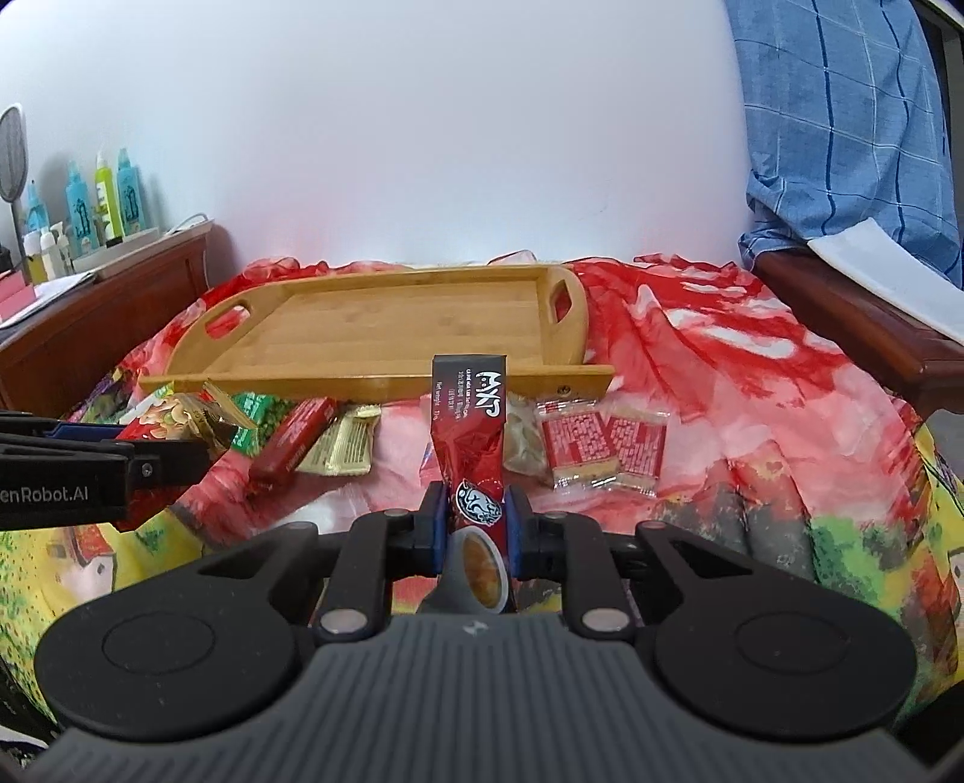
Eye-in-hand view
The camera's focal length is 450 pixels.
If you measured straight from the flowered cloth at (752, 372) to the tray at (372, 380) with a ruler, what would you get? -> That's roughly 28.7 cm.
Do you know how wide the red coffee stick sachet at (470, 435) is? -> Close to 2.4 cm.
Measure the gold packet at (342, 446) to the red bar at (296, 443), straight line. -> About 2.8 cm.
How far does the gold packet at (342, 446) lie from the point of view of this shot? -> It's roughly 25.2 cm from the lens.
